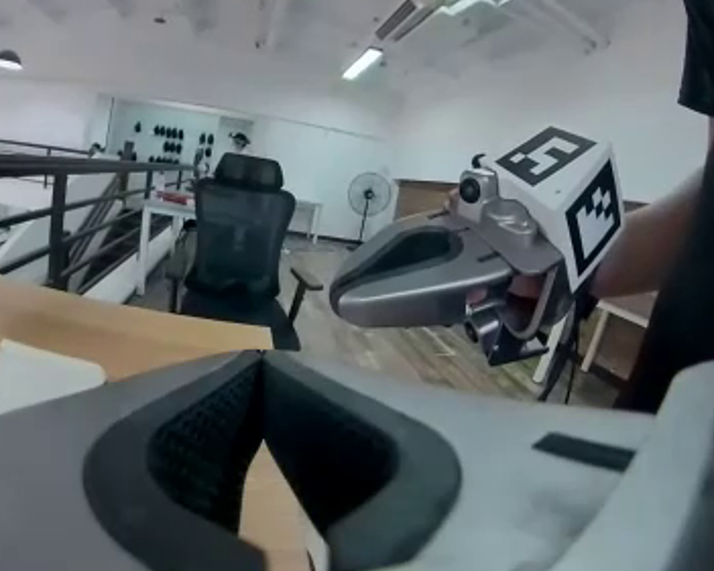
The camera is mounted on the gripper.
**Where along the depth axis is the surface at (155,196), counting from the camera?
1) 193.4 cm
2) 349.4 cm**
1

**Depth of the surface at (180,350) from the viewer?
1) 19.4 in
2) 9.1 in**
1

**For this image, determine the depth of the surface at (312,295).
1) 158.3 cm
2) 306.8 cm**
2

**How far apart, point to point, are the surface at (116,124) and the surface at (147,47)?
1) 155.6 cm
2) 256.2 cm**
1

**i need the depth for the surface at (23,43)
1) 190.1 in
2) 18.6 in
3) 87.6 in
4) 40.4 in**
3

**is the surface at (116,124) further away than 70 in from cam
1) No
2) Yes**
2

